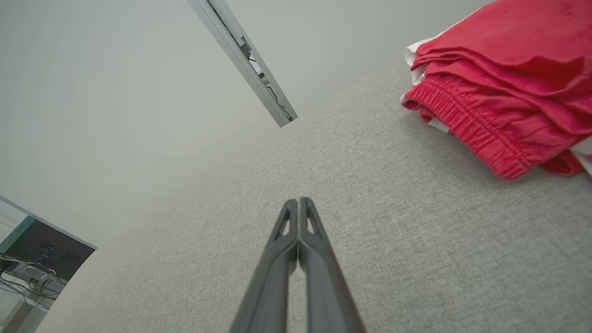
Question: Are the camera and the grey table at (369, 231) separated by more than 9 centimeters?
Answer: yes

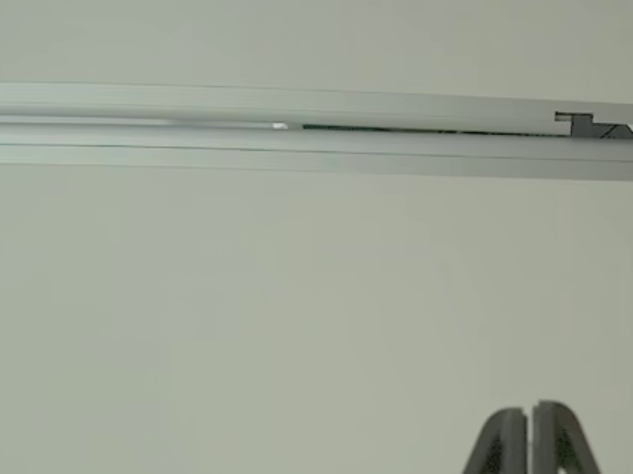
Question: Are the camera and point (294, 325) separated by more than 40 centimeters?
Answer: yes

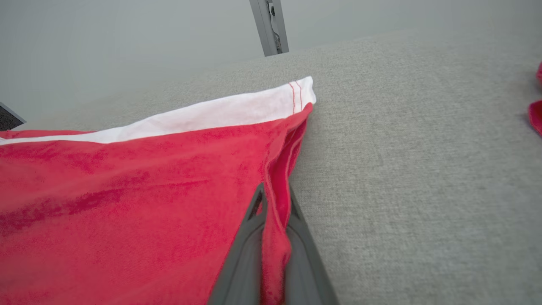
Question: Are the camera and point (72, 23) separated by more than 90 centimeters?
Answer: no

